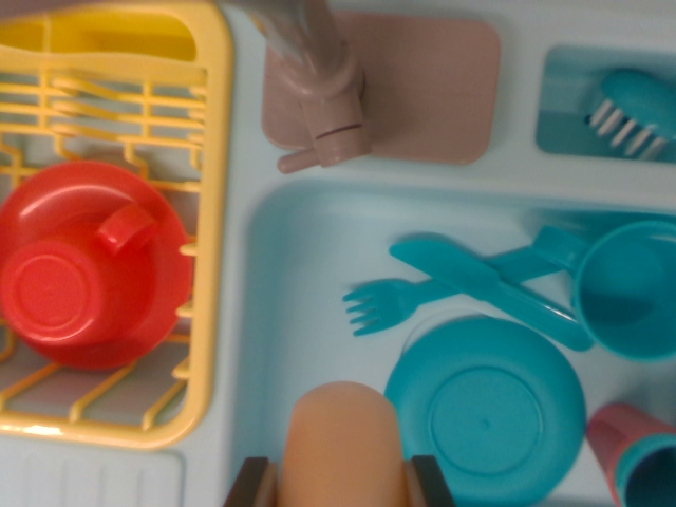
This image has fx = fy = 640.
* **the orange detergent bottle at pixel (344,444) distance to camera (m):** 0.152
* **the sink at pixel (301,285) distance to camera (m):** 0.318
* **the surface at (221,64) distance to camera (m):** 0.245
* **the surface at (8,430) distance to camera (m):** 0.265
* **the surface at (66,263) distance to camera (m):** 0.271
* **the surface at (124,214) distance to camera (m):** 0.282
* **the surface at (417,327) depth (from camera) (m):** 0.319
